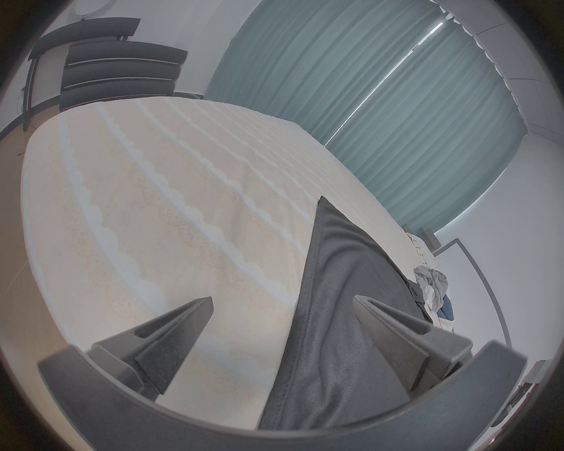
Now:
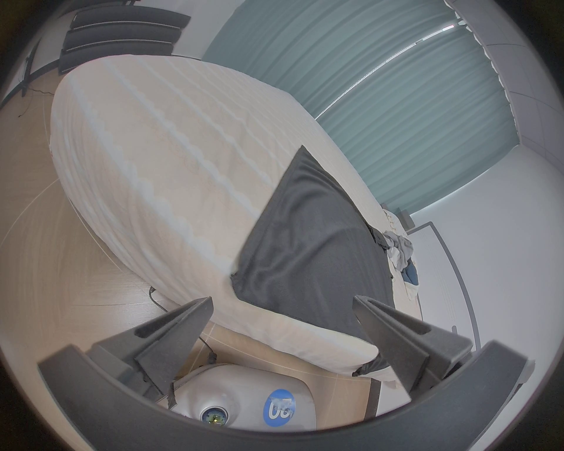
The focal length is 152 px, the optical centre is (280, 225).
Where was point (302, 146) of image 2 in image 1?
[322, 197]
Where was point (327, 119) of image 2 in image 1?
[338, 143]
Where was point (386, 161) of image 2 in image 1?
[404, 181]
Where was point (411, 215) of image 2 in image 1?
[435, 233]
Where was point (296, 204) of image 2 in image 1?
[326, 321]
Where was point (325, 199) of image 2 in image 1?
[360, 276]
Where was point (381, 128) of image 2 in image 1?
[395, 146]
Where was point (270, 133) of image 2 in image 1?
[280, 190]
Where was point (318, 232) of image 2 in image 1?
[357, 349]
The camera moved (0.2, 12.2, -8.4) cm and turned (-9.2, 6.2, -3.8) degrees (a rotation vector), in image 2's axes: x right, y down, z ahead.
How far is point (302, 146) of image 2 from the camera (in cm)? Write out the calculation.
Same point in image 1: (322, 197)
Lens distortion: too large to triangulate
Depth by eye ≈ 43.1 cm
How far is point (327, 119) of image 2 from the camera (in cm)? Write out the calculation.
Same point in image 1: (338, 143)
Lens distortion: too large to triangulate
Depth by eye ≈ 135.6 cm
